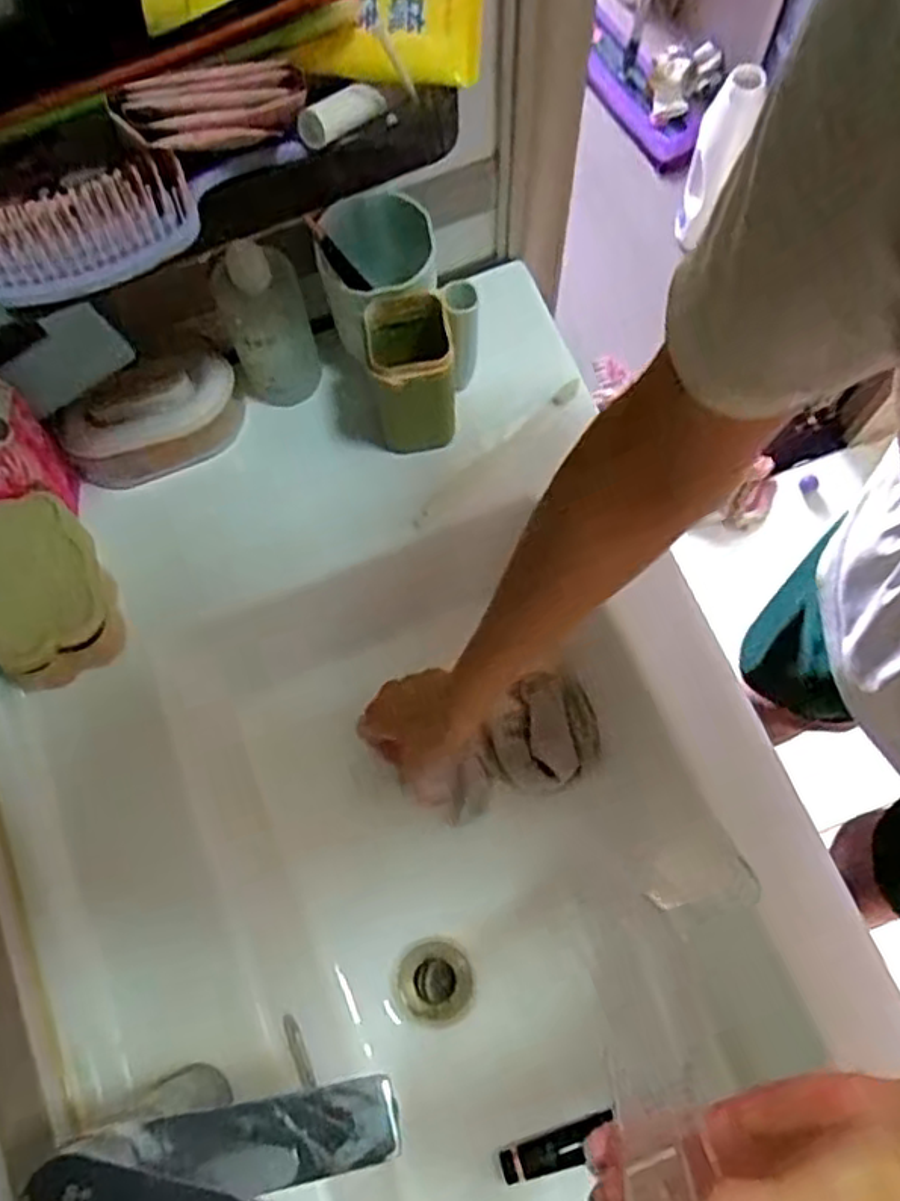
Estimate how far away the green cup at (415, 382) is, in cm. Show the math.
Opposite edges: (401, 293), (420, 453)
Physical span: about 11.5 cm
Apparent span = sqrt((420 - 401)^2 + (453 - 293)^2) = 161 px
Focal length: about 850 px
Depth = focal length * physical span / apparent span = 850 * 11.5 / 161 = 60.7 cm
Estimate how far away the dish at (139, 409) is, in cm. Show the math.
Opposite edges: (65, 452), (237, 383)
Physical span: about 13.8 cm
Apparent span = sqrt((237 - 65)^2 + (452 - 383)^2) = 185 px
Depth = focal length * physical span / apparent span = 850 * 13.8 / 185 = 63.4 cm
